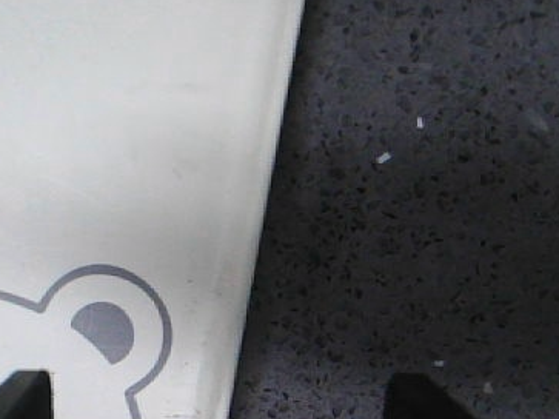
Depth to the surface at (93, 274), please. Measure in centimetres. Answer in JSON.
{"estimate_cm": 19.5}
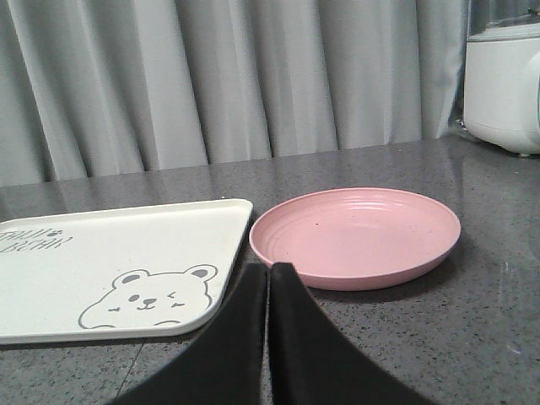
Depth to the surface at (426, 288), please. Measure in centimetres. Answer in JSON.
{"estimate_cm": 34.0}
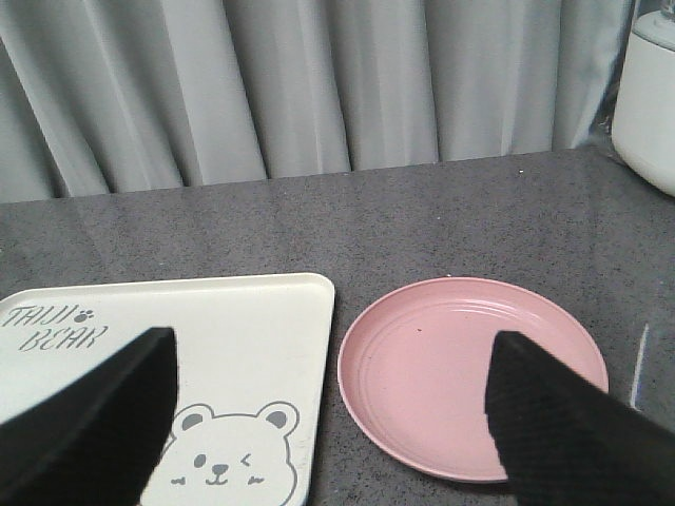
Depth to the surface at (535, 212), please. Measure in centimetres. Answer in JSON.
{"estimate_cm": 61.6}
